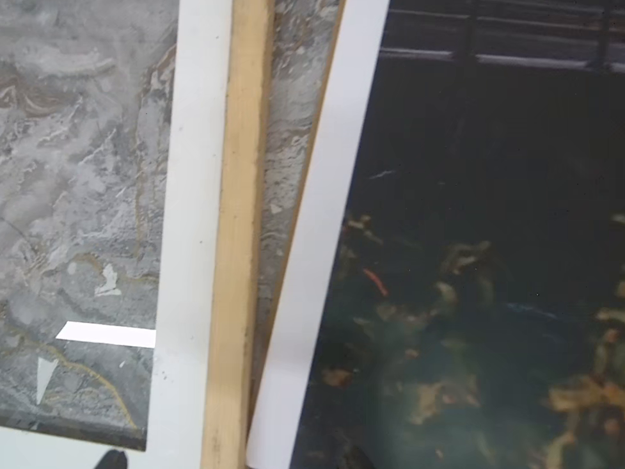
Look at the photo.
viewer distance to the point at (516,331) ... 0.17 m
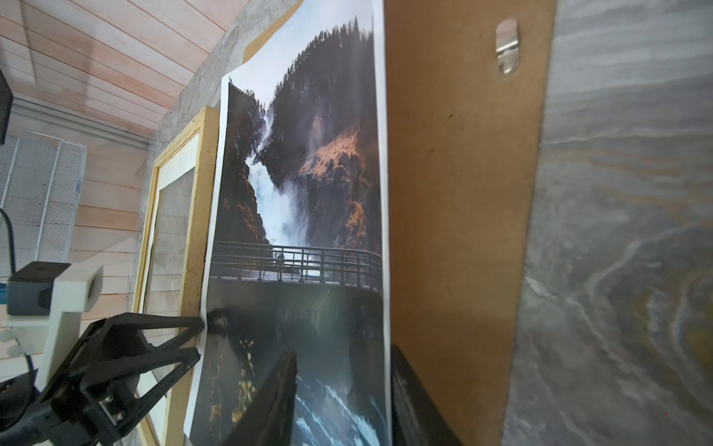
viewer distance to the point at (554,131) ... 0.09 m
